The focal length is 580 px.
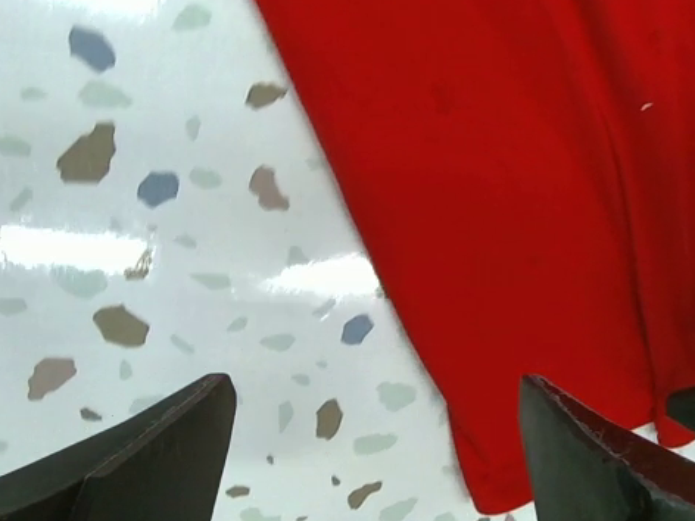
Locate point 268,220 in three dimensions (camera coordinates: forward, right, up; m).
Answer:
(0.238, -0.031, 0.016)

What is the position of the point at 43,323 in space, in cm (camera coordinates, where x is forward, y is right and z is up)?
(23.2, -11.7, -2.4)

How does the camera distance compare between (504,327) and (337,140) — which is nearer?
(337,140)

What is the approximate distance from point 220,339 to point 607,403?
20.1cm

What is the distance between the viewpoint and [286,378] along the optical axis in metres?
0.26

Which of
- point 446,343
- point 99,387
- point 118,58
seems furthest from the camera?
point 446,343

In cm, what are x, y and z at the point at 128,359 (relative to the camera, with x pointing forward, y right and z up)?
(24.1, -8.9, -4.1)

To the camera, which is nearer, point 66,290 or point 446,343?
point 66,290

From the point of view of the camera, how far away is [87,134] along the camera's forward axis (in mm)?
218

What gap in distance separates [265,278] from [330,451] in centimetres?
9.0

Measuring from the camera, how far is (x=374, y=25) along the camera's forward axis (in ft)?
0.73

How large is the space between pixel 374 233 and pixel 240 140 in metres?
0.06

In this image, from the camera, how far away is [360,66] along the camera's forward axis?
0.737 ft

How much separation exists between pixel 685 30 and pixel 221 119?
20.5 cm

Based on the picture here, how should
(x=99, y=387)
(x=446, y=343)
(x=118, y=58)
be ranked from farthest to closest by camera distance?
(x=446, y=343), (x=99, y=387), (x=118, y=58)

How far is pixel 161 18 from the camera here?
0.700ft

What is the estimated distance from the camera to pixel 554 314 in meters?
0.27

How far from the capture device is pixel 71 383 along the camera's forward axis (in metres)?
0.24

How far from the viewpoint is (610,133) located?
0.823ft

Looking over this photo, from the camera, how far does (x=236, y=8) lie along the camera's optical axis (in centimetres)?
21.7

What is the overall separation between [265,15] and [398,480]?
0.711ft

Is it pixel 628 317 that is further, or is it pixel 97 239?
pixel 628 317
